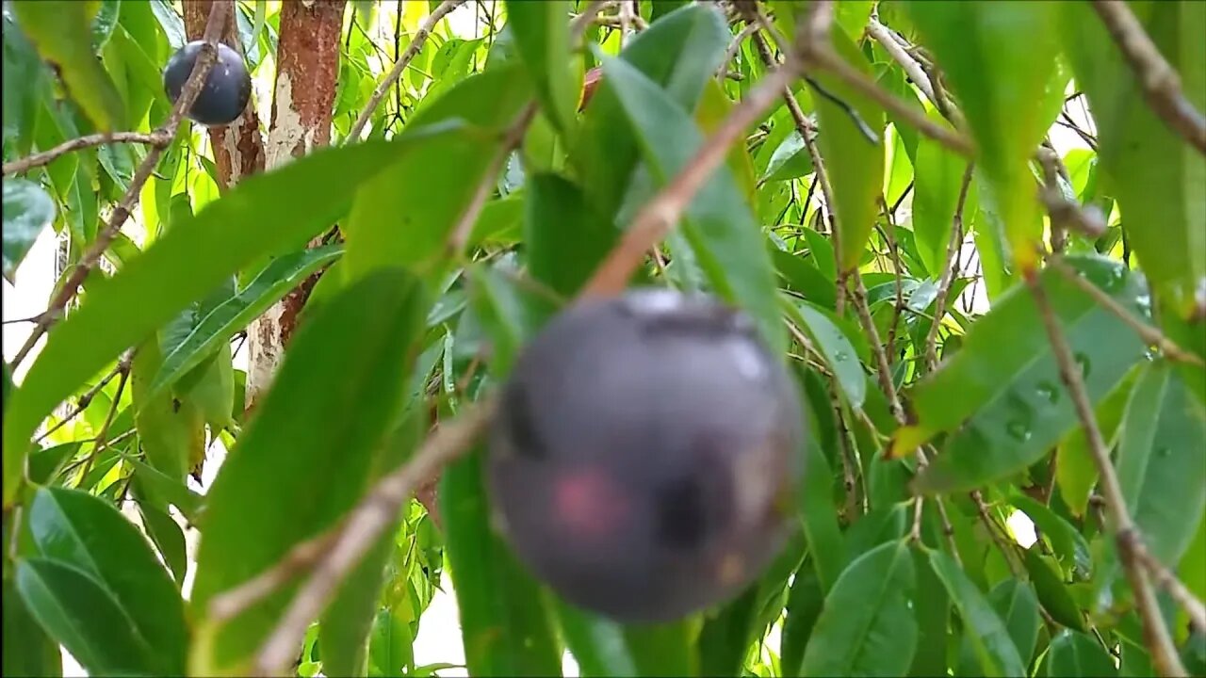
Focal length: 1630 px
Measure the straight-line distance from the thin twig at pixel (x=366, y=532) to the green leaf at pixel (x=304, y=446).

approx. 58 mm

Along the viewing direction, how far away is the thin twig at pixel (x=366, y=532)?

approx. 117 mm

Compare the green leaf at pixel (x=304, y=446) with the small round dark fruit at pixel (x=645, y=454): which one is closer to the camera?

the small round dark fruit

distance camera pixel (x=415, y=205)

approx. 187 mm

pixel (x=111, y=314) vs pixel (x=682, y=436), which is further away

pixel (x=111, y=314)

what is distance of pixel (x=716, y=526) to the camera

approx. 126 mm

Pixel (x=716, y=526) and the small round dark fruit at pixel (x=645, y=454): distance?

approx. 8 mm

If I drew a straight line from pixel (x=111, y=314) to pixel (x=415, y=205), how long would it be?

approx. 36 mm

